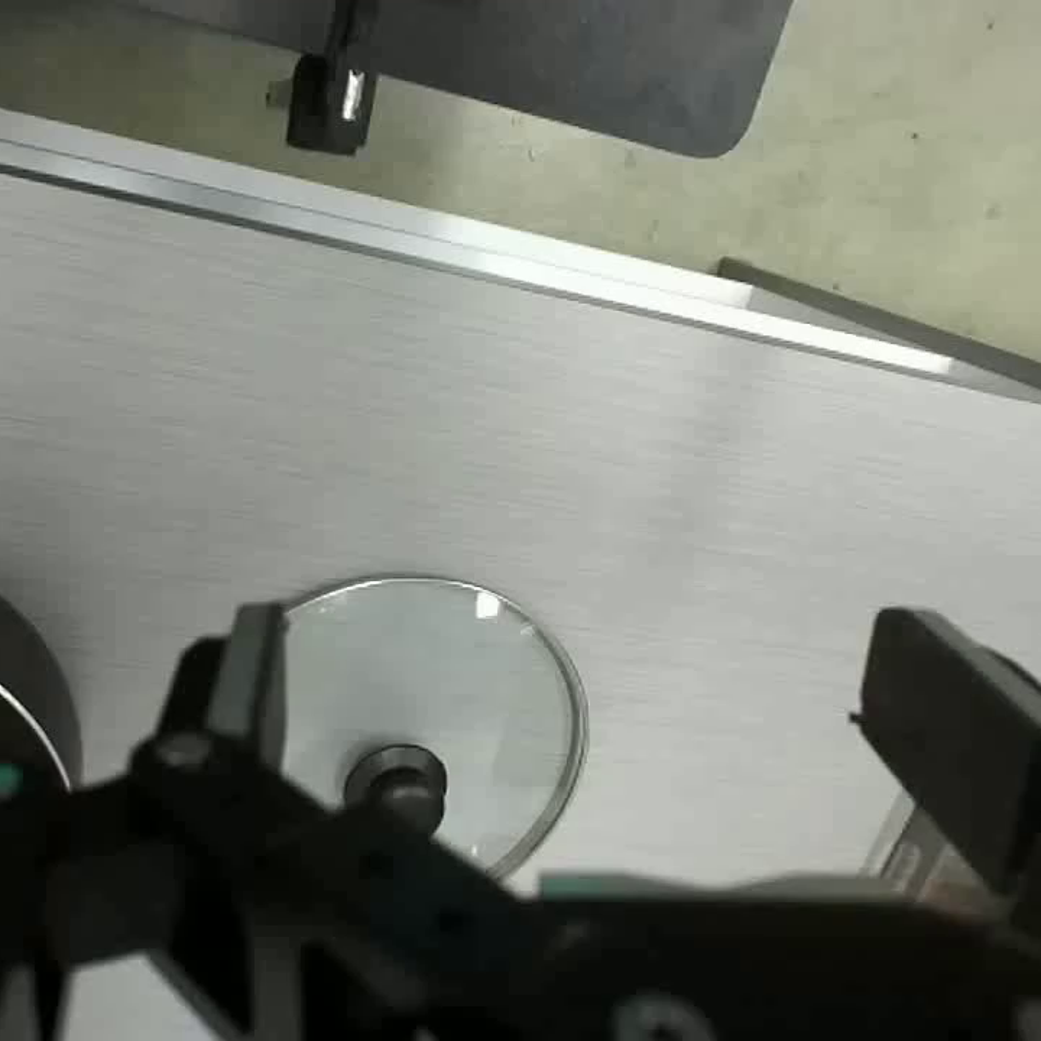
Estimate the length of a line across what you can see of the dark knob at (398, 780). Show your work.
Real span ≈ 5.5 cm
Opposite edges: (357, 764), (444, 798)
Apparent span = sqrt((444 - 357)^2 + (798 - 764)^2) = 93 px
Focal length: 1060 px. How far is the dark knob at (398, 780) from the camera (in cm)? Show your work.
Depth = focal length * real span / apparent span = 1060 * 5.5 / 93 = 62.7 cm
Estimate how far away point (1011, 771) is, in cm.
12.7
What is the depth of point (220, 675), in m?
0.133
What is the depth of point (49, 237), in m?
0.479
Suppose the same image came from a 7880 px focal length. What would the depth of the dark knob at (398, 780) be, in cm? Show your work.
Depth = focal length * real span / apparent span = 7880 * 5.5 / 93 = 466.0 cm
